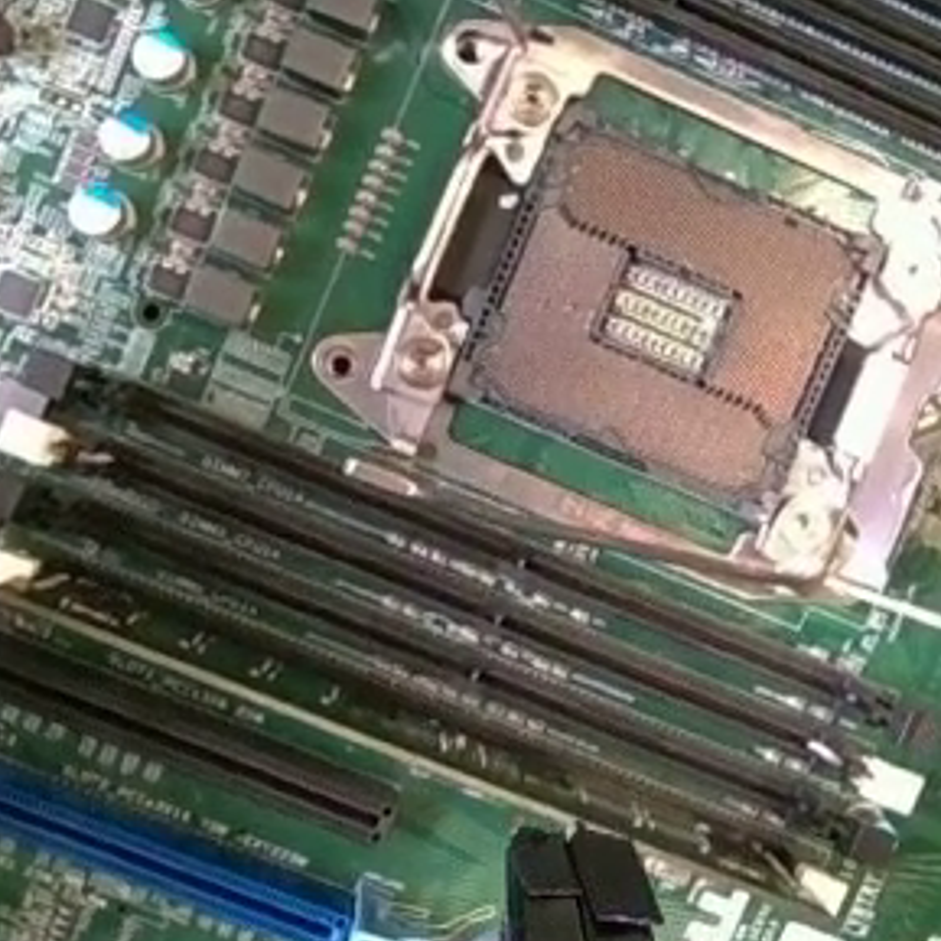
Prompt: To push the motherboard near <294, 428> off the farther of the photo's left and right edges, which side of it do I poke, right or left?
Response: left

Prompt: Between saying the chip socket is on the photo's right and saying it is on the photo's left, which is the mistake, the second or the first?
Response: the second

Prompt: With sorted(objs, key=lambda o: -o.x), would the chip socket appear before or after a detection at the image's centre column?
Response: before

